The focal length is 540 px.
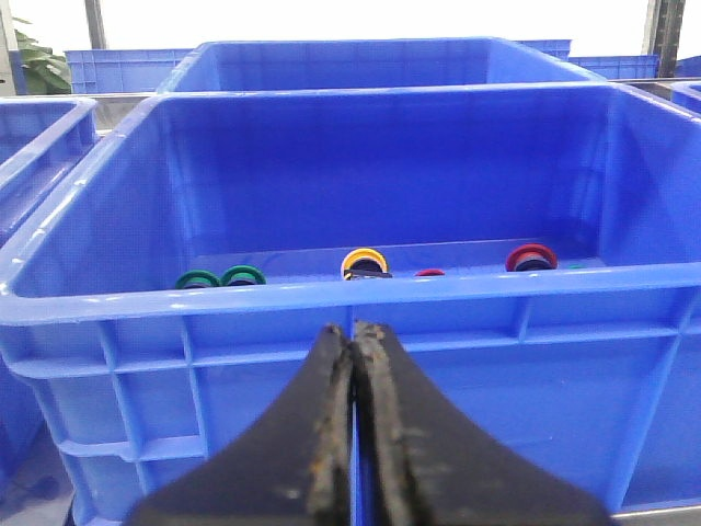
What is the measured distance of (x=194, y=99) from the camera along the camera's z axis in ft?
1.515

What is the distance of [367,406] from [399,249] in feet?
1.491

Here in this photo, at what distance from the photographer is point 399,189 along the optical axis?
1.709ft

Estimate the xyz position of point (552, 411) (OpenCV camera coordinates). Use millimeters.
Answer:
(93, 80, 249)

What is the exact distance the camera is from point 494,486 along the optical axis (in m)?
0.060

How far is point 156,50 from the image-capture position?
1.414 meters

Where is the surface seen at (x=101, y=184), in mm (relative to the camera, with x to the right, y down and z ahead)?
(-146, -32, 317)

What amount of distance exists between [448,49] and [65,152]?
1.868 feet

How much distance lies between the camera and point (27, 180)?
328mm

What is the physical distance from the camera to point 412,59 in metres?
0.787

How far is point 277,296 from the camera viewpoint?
200mm

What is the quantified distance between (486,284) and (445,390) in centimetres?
5.8

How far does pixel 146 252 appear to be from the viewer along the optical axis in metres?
0.388

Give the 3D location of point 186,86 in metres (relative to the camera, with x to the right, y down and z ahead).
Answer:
(-0.173, -0.161, 0.568)

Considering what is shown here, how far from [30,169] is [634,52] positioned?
7.749 feet

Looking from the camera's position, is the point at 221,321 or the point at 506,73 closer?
the point at 221,321

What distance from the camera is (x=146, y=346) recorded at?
8.07 inches

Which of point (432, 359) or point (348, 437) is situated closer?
point (348, 437)

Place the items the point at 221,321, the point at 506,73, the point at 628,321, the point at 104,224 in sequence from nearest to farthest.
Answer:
the point at 221,321
the point at 628,321
the point at 104,224
the point at 506,73

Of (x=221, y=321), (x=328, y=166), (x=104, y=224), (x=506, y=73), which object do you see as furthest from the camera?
(x=506, y=73)

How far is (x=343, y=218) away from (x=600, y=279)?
0.339m

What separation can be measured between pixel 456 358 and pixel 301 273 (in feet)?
0.970

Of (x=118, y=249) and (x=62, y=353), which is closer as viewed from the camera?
(x=62, y=353)
